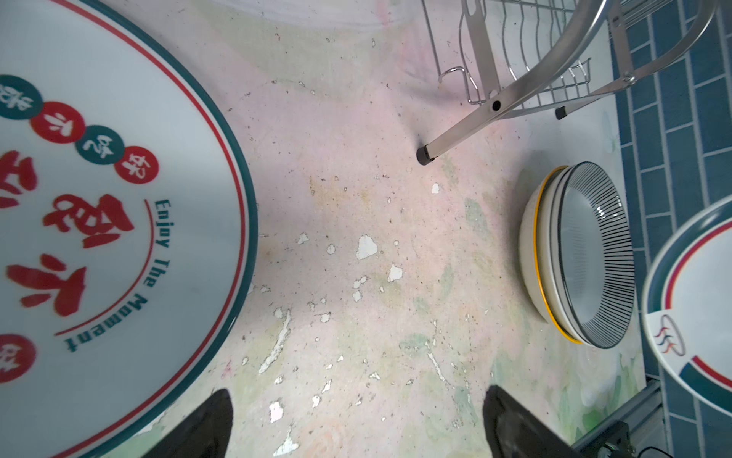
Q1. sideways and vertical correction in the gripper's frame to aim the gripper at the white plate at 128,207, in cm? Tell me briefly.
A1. Go 12 cm left and 5 cm up.

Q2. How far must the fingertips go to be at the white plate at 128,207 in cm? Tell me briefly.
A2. 14 cm in a straight line.

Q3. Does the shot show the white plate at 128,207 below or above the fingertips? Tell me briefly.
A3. The white plate at 128,207 appears above the fingertips in the shot.

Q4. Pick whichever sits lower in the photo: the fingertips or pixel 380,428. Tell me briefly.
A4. Pixel 380,428 is lower in the photo.

